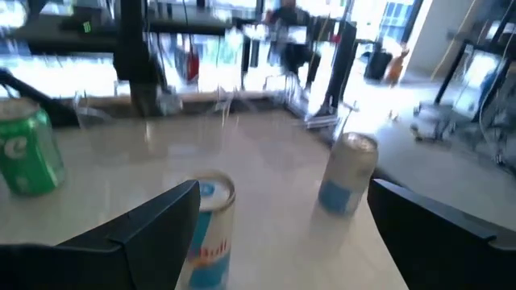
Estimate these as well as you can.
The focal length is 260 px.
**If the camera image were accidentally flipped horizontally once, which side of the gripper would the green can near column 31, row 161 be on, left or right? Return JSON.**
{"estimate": "right"}

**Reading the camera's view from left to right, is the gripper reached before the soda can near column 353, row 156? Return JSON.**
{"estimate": "yes"}

